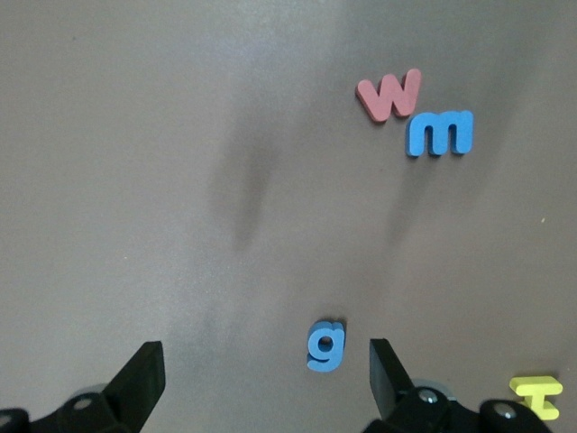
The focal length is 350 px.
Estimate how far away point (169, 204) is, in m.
0.216
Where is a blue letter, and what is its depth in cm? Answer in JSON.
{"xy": [457, 122], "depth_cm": 19.9}
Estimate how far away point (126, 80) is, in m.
0.200
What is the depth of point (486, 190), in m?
0.215
